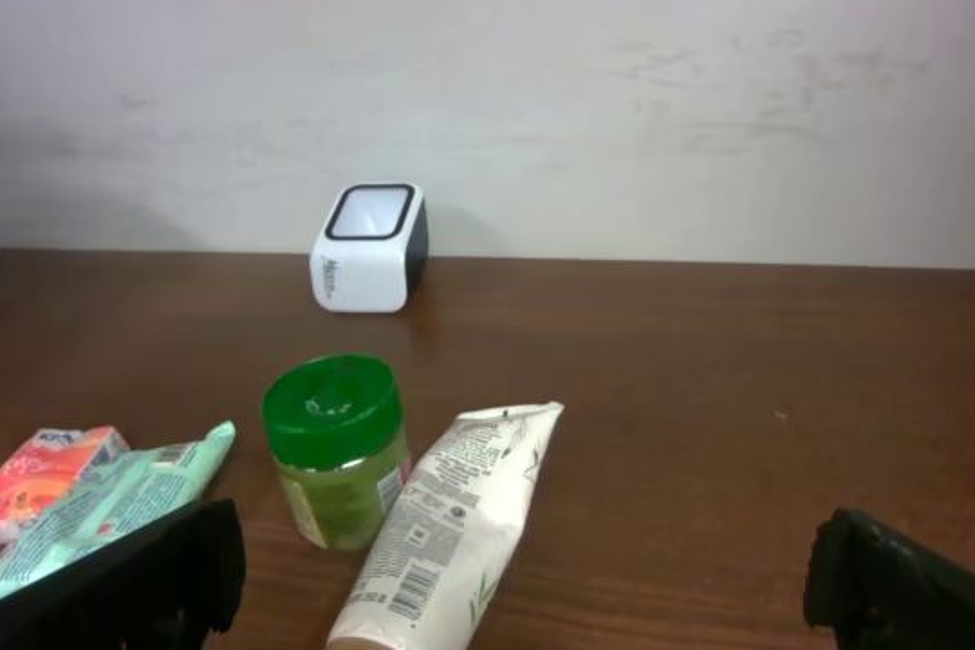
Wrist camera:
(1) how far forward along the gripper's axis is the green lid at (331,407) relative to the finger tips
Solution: 165 mm
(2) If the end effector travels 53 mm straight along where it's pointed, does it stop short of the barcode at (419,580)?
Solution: yep
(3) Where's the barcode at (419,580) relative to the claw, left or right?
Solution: left
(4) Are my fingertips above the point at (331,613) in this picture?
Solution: yep
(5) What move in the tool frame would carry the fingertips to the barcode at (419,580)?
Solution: left 40 mm, down 124 mm and forward 102 mm
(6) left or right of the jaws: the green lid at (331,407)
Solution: left
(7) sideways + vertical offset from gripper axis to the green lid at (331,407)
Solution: left 89 mm and down 81 mm
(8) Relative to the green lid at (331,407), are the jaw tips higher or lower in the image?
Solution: lower
